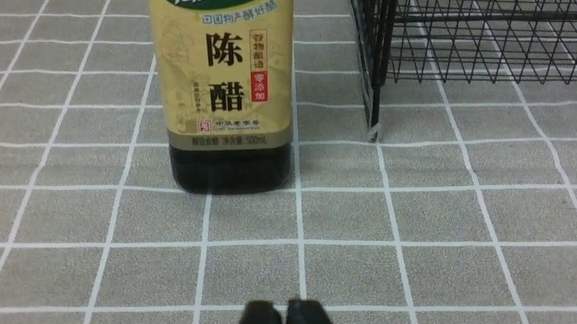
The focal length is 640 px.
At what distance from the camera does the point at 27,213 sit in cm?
33.3

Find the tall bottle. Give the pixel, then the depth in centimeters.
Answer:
[221, 53], 29.3 centimeters

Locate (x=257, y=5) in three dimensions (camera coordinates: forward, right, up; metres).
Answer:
(0.281, -0.014, 0.068)

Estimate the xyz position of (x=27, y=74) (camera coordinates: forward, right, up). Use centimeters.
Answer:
(43.4, -17.7, 5.9)

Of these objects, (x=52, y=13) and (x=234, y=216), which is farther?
(x=52, y=13)

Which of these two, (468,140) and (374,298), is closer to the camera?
(374,298)

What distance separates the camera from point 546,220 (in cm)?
33.4

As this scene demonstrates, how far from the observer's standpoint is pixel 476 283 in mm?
301

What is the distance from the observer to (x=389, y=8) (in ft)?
1.071

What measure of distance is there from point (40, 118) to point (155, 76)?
0.260 feet

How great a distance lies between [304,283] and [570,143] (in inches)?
7.47

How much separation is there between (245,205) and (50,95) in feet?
0.545

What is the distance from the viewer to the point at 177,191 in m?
0.347

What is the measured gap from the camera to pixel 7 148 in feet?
1.226

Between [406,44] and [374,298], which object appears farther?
[406,44]

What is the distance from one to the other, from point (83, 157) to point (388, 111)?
0.613ft

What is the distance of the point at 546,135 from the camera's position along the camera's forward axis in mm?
387

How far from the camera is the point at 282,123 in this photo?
1.060 feet
